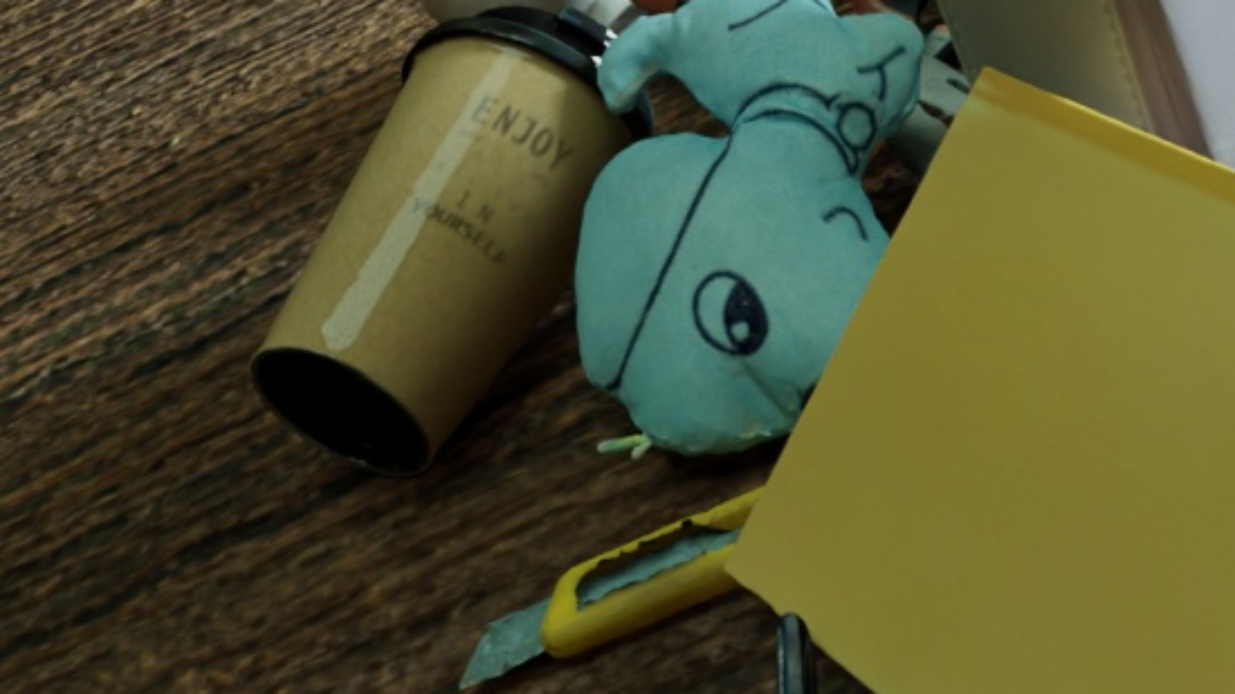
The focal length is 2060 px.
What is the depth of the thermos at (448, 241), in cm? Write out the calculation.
Edges: (572, 9), (341, 457)
Physical size across the view ~ 15.9 cm
Size in pixels = sqrt((572 - 341)**2 + (457 - 9)**2) = 504 px
Distance = focal length * physical size / size in pixels = 2060 * 15.9 / 504 = 65.0 cm
